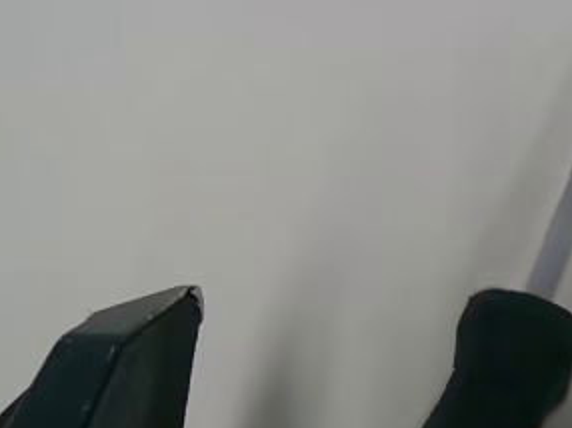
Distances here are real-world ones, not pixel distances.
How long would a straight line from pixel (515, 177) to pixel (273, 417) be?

roughly 7.4 cm

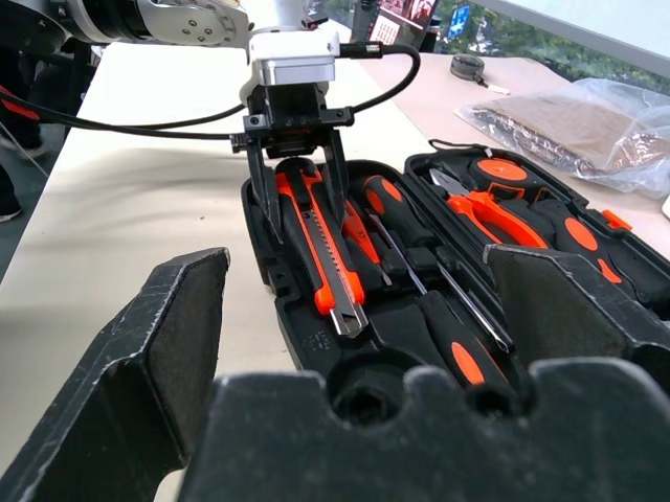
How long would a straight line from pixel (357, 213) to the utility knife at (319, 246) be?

roughly 7.1 cm

